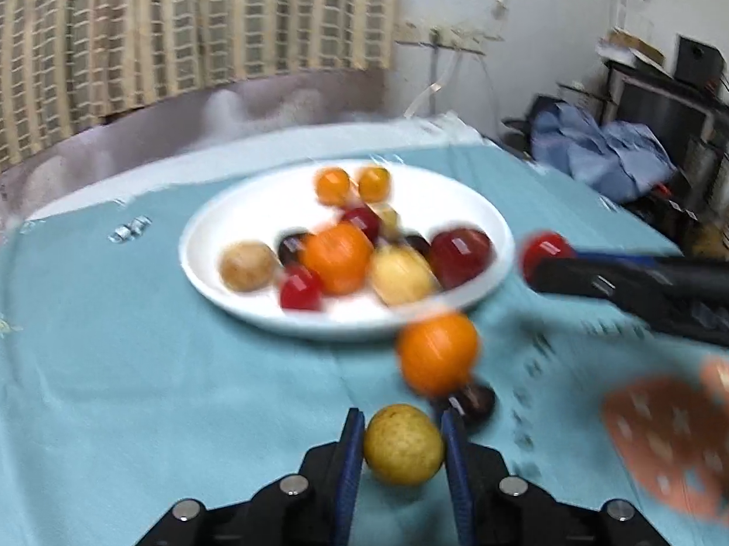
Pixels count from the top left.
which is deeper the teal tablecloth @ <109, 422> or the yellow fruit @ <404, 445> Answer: teal tablecloth
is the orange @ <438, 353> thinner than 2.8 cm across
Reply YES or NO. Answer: NO.
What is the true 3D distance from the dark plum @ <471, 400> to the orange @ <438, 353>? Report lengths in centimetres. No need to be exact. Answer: 3
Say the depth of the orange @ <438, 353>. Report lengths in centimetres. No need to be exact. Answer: 17
